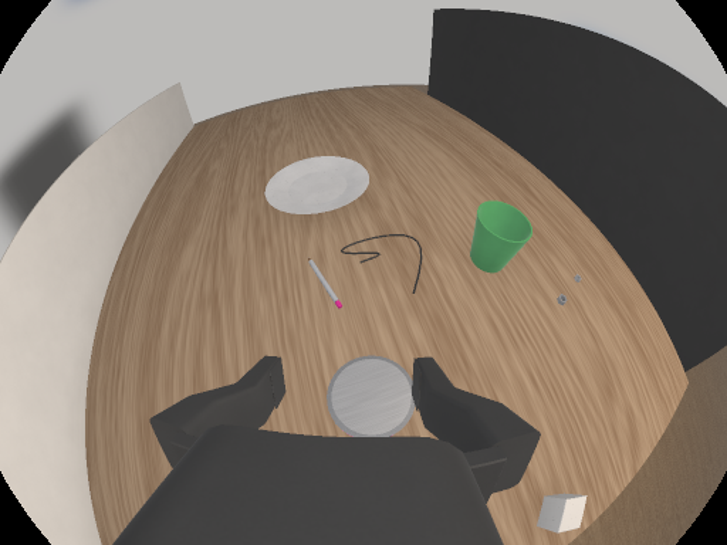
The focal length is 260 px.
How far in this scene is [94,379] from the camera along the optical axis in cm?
25.5

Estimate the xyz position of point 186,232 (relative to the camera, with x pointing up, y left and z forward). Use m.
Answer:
(0.088, 0.384, 0.465)

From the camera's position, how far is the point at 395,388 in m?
0.174

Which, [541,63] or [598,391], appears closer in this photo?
[598,391]

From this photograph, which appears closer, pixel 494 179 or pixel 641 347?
pixel 641 347

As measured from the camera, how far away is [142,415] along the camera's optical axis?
240 mm

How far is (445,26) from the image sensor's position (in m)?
0.792

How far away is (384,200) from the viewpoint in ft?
1.620

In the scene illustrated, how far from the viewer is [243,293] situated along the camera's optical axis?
1.215 ft

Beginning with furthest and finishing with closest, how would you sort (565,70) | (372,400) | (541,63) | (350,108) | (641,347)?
(350,108), (541,63), (565,70), (641,347), (372,400)

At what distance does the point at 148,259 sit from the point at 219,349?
318mm

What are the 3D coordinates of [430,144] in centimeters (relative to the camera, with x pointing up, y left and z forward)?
(36.8, -19.3, 65.9)

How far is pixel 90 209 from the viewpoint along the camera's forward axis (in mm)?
332

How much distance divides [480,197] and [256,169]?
55.2 cm

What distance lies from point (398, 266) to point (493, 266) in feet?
0.494

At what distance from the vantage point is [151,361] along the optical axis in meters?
0.293

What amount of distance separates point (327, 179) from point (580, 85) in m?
0.780
